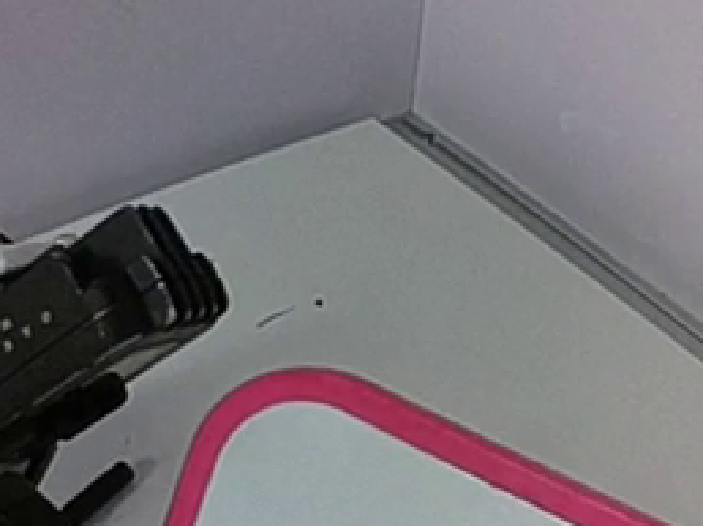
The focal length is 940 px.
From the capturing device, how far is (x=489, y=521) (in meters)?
0.147

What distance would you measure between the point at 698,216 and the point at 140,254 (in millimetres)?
472

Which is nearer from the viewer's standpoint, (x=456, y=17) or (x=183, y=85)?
(x=183, y=85)

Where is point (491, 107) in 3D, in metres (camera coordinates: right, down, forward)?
(0.105, -0.117, 0.694)

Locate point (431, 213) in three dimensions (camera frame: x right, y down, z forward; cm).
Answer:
(5.4, -3.3, 63.3)

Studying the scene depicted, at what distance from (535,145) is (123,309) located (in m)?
0.546

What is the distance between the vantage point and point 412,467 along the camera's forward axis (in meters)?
0.154

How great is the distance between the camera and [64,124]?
0.588m

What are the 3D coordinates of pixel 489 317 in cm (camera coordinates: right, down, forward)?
(8.2, 3.2, 55.2)

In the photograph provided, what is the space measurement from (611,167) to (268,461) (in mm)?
494

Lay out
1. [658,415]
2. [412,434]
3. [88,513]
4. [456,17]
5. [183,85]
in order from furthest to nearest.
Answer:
[456,17], [183,85], [658,415], [88,513], [412,434]

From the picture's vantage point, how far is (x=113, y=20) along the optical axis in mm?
570

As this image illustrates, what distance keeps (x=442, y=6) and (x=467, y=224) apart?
18.7 centimetres

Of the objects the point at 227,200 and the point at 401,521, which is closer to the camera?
the point at 401,521

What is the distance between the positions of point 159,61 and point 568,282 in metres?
0.303

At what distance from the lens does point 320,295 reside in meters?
0.560

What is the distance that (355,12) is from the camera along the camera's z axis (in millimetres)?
684

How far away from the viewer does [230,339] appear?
0.527 metres

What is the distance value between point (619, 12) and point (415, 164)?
0.190 meters

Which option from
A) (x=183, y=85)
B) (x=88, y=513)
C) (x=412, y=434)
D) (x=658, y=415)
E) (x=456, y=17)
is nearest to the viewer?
(x=412, y=434)

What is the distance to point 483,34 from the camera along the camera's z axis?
0.675 meters

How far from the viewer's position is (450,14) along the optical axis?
697mm

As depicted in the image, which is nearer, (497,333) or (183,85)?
(497,333)
